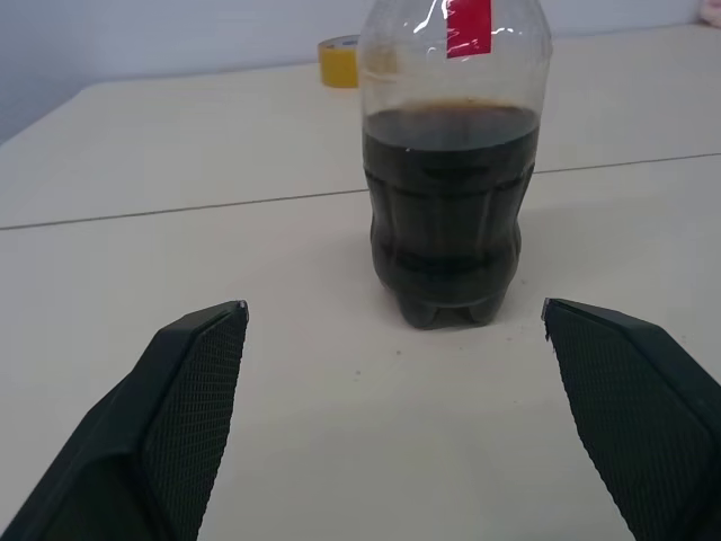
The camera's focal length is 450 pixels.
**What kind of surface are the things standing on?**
A pale, smooth tabletop with a seam across it.

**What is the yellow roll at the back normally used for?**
It looks like a roll of tape, which is used for sticking or sealing things.

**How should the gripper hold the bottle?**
Gently around its sides, keeping it upright.

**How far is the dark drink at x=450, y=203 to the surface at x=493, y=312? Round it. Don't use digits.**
six centimetres

